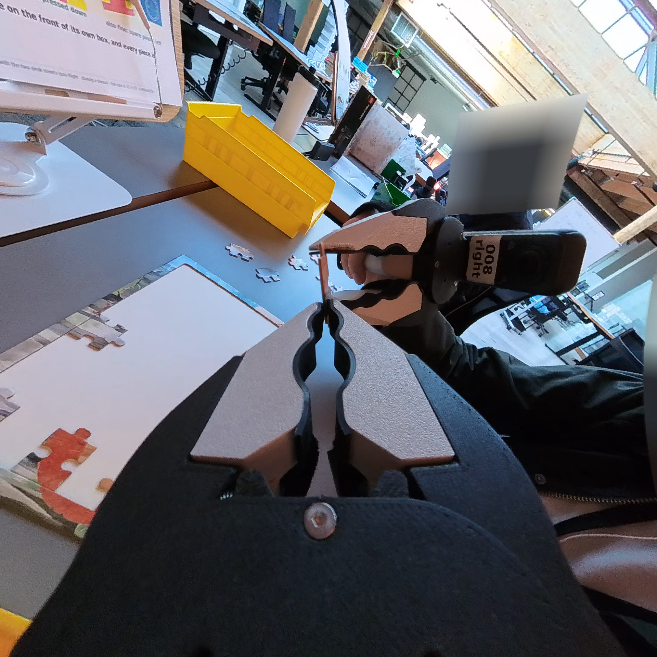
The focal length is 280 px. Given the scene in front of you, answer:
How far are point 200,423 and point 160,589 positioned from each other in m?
0.034

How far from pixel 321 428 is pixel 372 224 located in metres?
0.266

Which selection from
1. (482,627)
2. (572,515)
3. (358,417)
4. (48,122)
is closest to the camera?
(482,627)

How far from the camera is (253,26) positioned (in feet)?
7.515

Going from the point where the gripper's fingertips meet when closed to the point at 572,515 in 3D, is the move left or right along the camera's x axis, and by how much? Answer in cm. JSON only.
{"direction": "right", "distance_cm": 28.1}

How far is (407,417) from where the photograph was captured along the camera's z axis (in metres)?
0.073

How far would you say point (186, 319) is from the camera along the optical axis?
1.111 feet

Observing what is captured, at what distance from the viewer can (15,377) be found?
21.9 centimetres

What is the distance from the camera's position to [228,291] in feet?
1.329

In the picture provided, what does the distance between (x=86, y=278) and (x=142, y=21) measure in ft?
0.878

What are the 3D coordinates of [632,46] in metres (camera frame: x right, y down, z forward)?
(4.736, -4.405, 4.299)

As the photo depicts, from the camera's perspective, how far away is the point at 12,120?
47.1cm

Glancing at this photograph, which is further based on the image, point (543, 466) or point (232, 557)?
point (543, 466)

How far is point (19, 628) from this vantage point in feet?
0.336

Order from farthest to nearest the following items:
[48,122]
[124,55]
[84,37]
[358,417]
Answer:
1. [48,122]
2. [124,55]
3. [84,37]
4. [358,417]

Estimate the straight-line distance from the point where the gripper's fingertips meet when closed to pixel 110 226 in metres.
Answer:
0.371

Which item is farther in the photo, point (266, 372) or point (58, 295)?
point (58, 295)

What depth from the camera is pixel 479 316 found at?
132.7 cm

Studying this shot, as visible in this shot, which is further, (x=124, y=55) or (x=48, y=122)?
(x=48, y=122)

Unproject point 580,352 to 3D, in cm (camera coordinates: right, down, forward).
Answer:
(356.2, 34.6, 389.6)

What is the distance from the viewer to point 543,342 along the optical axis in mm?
4433

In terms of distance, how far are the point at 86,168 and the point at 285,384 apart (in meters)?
0.515

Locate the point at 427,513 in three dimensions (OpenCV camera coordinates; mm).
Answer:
(18, 34, 51)

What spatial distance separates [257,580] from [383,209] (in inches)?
10.13

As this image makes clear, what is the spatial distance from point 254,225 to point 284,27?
561.8 centimetres

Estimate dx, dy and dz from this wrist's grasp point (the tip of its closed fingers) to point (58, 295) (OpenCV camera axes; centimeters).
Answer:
(-26.8, -1.9, 12.2)

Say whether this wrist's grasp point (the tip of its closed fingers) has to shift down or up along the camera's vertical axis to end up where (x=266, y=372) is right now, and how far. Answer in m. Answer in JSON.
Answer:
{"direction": "down", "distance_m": 0.028}
